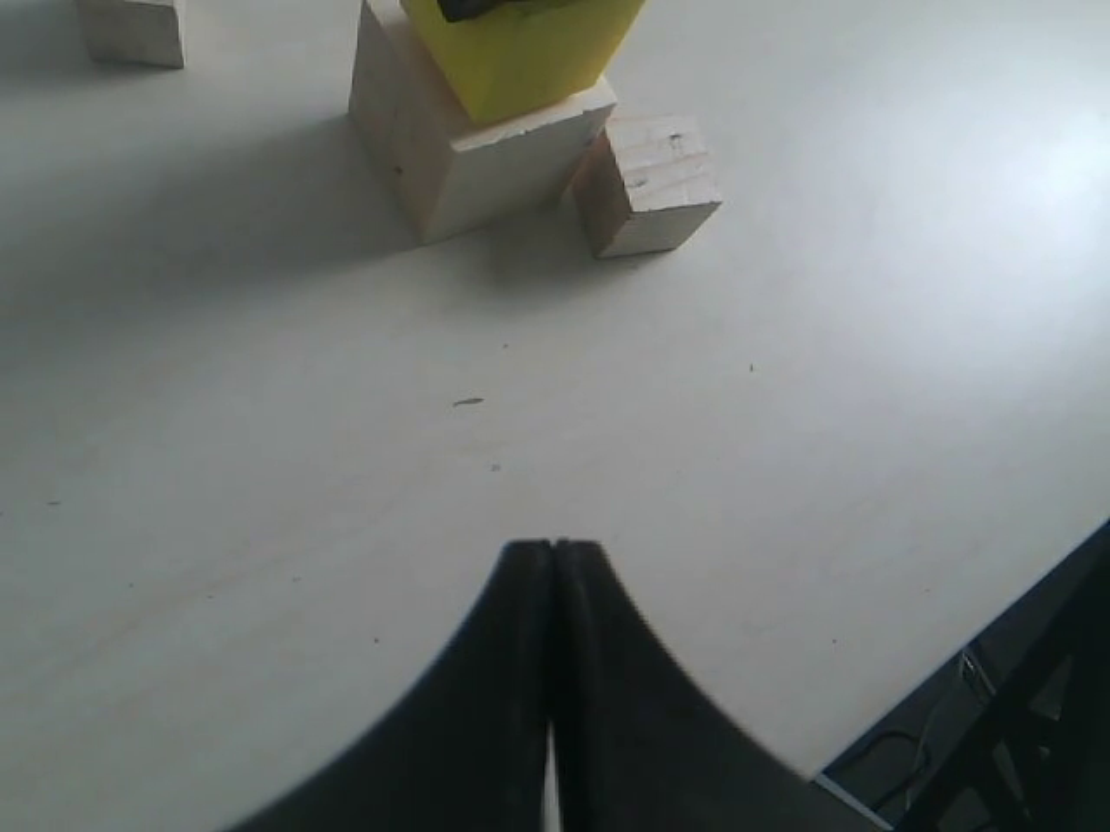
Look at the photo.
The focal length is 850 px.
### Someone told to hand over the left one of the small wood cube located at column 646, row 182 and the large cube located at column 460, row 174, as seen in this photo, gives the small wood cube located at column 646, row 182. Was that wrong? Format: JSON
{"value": "yes"}

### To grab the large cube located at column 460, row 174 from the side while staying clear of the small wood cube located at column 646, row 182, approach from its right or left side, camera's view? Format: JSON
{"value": "left"}

